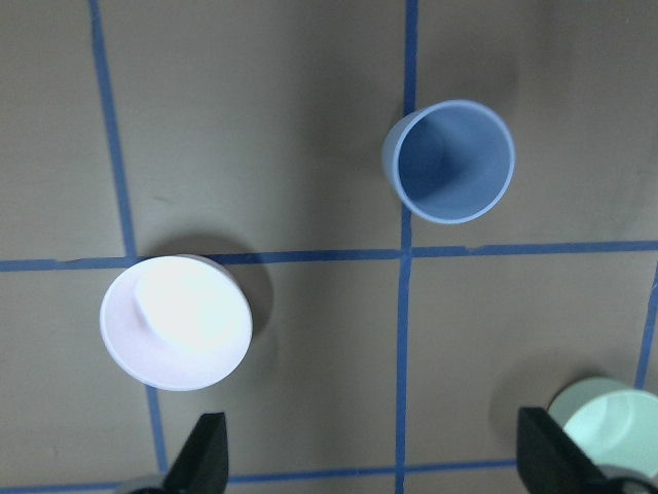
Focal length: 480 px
Input: Camera-to-cup seen at (x=448, y=159) range? Answer in a sentence.
Output: The estimated depth of the cup seen at (x=448, y=159) from the camera is 0.393 m.
Input: Where does the cup seen at (x=448, y=159) sit laterally compared with the fingertips? Answer in a sentence.
Output: The side-to-side move that centers the gripper on the cup seen at (x=448, y=159) is 0.082 m to the right.
